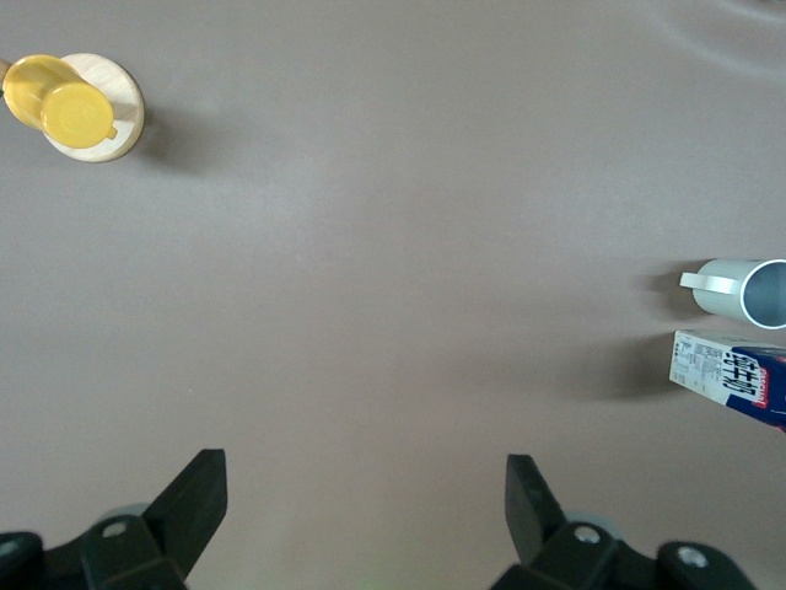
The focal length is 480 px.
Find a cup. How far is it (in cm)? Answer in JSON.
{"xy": [741, 289], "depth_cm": 54.6}
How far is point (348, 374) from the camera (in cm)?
65.6
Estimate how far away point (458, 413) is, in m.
0.665
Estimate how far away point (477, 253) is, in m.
0.637
